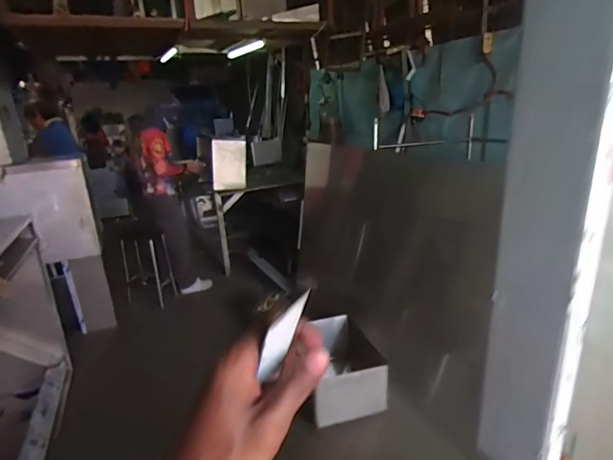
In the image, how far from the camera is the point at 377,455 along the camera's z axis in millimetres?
1621

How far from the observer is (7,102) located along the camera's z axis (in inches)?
82.96

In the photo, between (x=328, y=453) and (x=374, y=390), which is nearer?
(x=328, y=453)

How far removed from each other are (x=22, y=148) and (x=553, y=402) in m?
2.609

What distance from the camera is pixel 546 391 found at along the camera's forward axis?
200 mm

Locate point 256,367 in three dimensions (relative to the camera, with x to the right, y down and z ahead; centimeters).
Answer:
(-3.3, 9.0, 26.6)

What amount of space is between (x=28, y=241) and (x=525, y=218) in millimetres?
2460

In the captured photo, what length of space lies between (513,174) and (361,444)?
1.736 m

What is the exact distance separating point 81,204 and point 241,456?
2.392 meters

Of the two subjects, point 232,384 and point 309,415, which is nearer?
point 232,384

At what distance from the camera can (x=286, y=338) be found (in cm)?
26.1

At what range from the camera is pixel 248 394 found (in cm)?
25.4

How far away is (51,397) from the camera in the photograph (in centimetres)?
213.9

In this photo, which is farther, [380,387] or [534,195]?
[380,387]

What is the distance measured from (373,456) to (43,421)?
1.574 m

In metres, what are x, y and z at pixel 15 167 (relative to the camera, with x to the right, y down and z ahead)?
(-1.552, -0.333, 2.167)

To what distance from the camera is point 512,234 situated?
7.85 inches

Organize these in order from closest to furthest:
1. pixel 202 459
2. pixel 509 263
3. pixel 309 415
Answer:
pixel 509 263 < pixel 202 459 < pixel 309 415

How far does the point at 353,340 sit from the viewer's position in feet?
7.397

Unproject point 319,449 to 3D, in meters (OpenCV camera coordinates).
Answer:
(0.051, 0.871, 1.612)

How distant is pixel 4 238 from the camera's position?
1.720m

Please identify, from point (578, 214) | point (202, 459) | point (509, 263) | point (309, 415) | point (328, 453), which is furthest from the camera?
point (309, 415)

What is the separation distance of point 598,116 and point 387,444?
5.982ft
